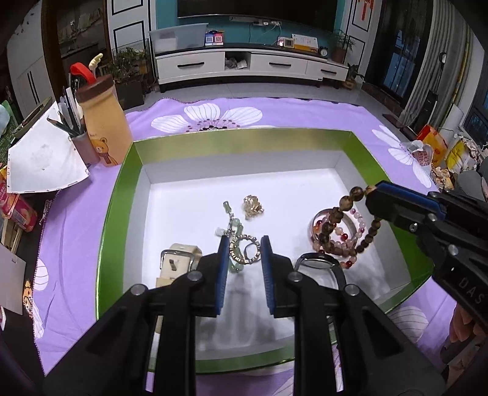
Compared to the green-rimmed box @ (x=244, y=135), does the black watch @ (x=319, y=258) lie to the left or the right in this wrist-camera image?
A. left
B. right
B
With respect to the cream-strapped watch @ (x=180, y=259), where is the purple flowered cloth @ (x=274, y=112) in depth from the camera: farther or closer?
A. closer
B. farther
B
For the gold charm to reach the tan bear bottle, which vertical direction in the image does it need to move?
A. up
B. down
A
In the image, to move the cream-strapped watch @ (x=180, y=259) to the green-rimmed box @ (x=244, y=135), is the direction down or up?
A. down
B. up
B
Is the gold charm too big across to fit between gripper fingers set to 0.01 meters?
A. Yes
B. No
A
